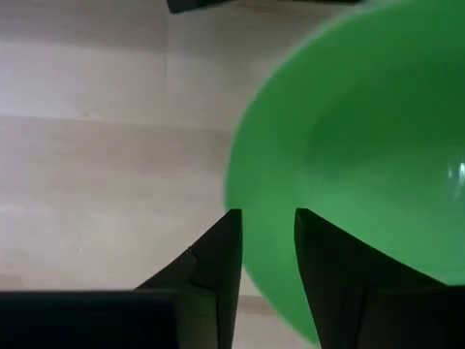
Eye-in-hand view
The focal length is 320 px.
Q: Is the separation between the green bowl at (395, 139) and the tool tip below 0.1 m?
A: Yes
